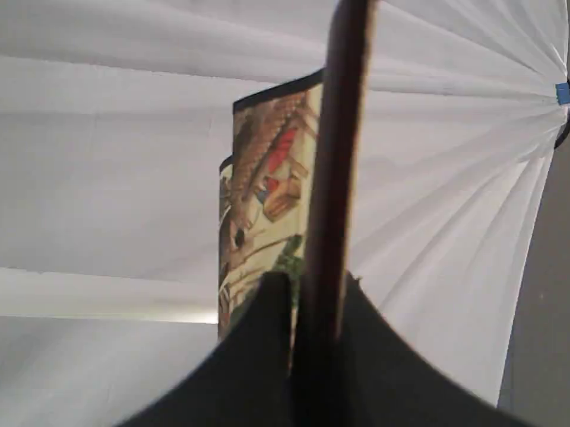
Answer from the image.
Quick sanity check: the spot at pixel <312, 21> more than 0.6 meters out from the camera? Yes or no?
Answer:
yes
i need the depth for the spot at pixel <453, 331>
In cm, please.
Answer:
Approximately 144.6 centimeters.
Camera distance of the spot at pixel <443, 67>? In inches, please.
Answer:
I'd estimate 52.0 inches.
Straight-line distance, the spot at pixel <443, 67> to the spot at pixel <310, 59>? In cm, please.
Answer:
Somewhere around 35.7 centimeters.
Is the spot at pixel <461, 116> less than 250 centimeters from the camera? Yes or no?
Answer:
yes
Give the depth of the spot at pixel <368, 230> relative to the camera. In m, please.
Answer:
1.342 meters or so.
